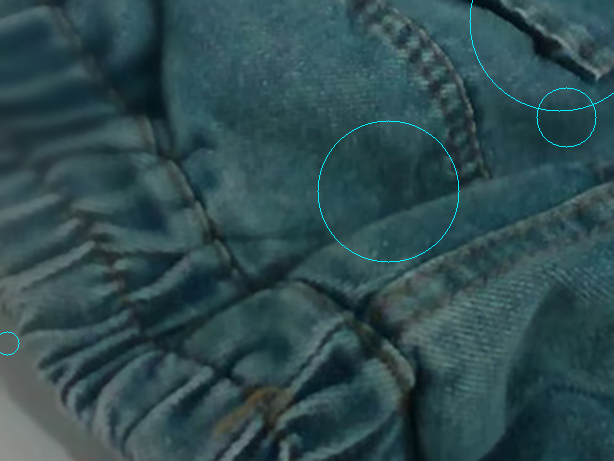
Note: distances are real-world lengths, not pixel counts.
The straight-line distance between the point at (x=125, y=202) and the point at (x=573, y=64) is 13.4cm.
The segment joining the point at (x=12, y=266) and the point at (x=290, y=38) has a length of 9.2cm.
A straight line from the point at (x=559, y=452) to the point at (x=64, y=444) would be 11.8cm long.
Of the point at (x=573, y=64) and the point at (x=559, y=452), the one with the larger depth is the point at (x=573, y=64).
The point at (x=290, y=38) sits 31.2cm from the camera.
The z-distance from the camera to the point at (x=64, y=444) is 28.7cm.
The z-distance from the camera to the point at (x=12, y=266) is 27.8cm.
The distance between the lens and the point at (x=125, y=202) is 28.8cm.
